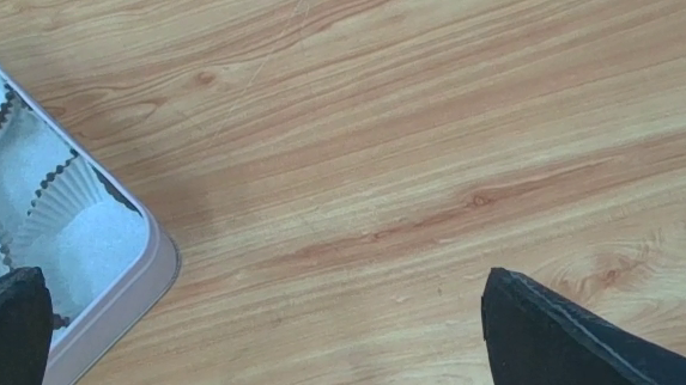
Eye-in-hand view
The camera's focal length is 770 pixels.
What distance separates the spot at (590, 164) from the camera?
~15.8 inches
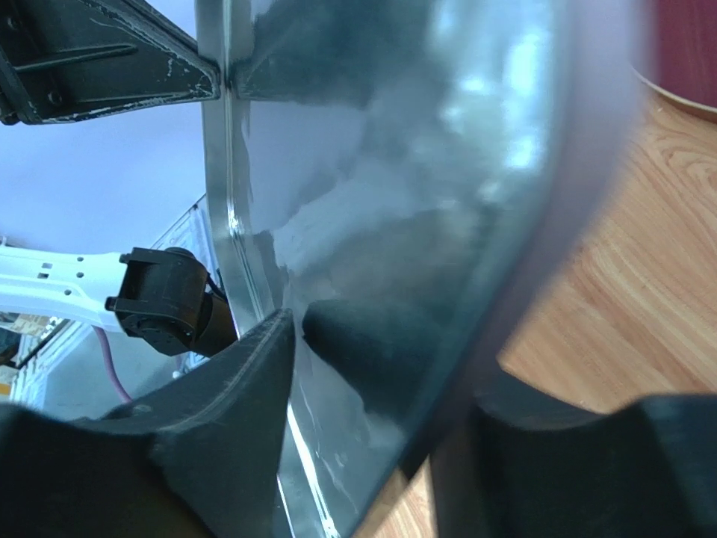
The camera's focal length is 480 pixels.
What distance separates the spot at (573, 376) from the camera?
~12.7 inches
